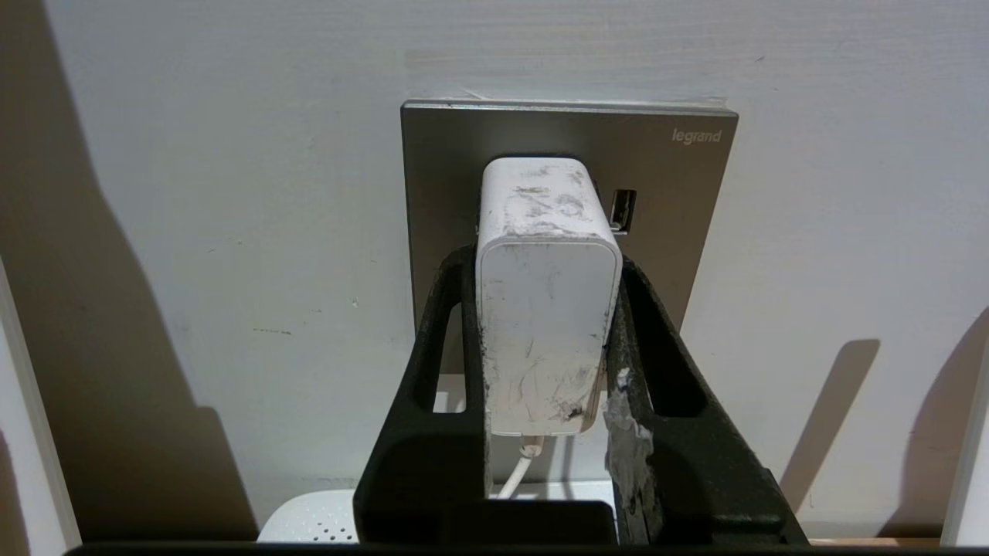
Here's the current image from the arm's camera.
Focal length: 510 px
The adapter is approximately 3.0 centimetres in width.
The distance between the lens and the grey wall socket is 13.3 centimetres.
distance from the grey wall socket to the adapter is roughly 5.0 centimetres
